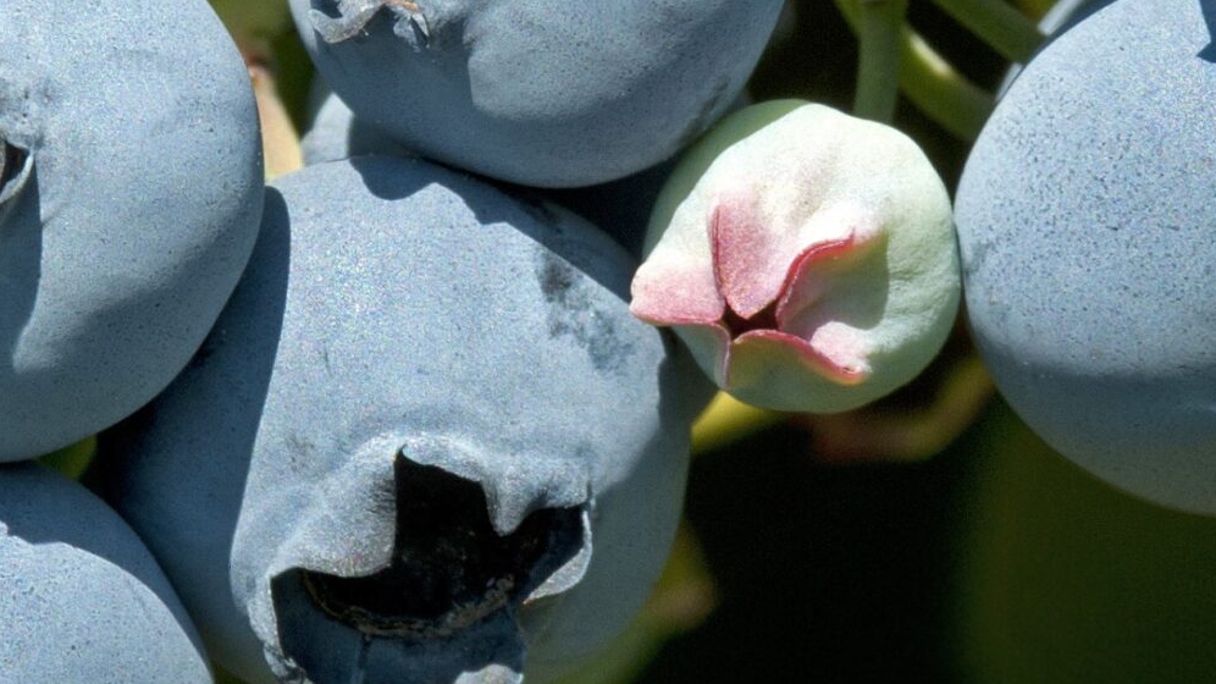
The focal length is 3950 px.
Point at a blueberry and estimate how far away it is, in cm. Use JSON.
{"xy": [414, 446], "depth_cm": 10.2}
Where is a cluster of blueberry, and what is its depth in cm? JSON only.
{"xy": [482, 138], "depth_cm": 10.4}
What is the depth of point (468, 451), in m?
0.102
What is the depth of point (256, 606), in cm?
10.3
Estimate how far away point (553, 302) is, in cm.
10.5
